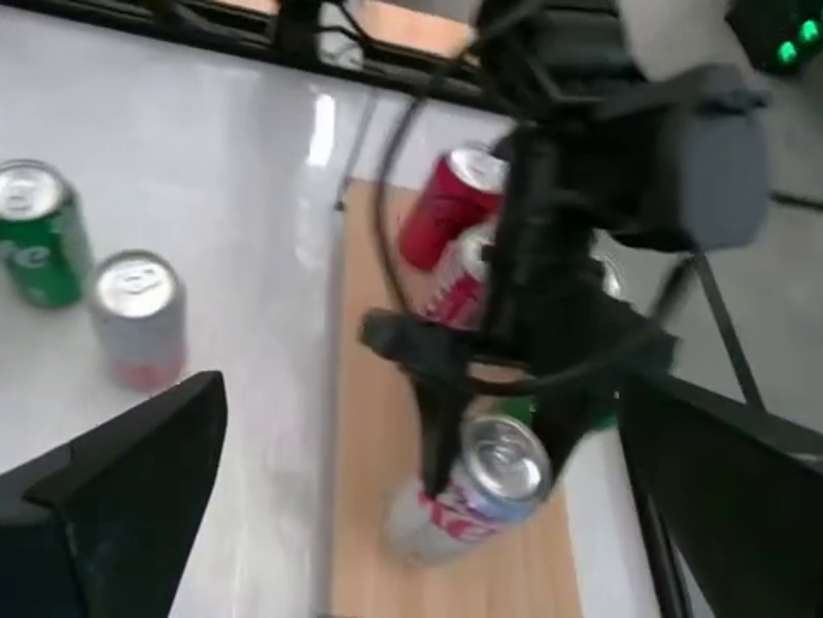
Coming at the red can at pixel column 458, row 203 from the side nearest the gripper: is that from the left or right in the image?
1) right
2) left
2)
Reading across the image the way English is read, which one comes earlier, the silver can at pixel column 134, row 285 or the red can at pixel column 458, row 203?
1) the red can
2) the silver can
2)
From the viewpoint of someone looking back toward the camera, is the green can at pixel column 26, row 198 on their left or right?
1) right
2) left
1)
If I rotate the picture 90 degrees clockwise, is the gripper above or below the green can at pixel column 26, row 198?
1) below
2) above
1)
